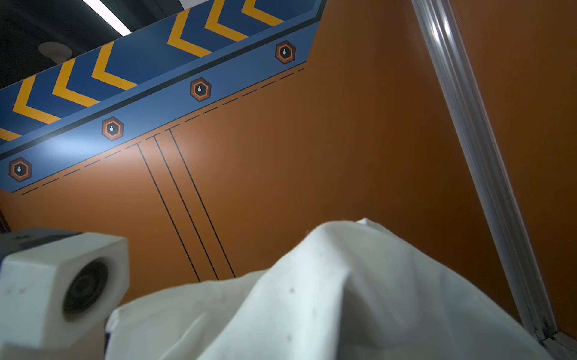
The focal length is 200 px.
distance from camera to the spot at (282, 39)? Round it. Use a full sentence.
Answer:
The depth of the spot at (282, 39) is 0.44 meters.
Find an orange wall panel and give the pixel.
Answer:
(312, 156)
